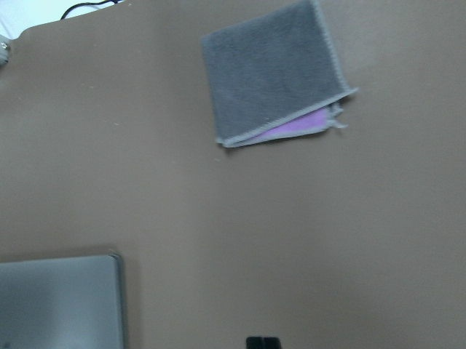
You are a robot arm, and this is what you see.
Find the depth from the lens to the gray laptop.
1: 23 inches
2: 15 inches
2
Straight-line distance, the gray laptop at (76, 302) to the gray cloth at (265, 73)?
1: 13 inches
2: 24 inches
1
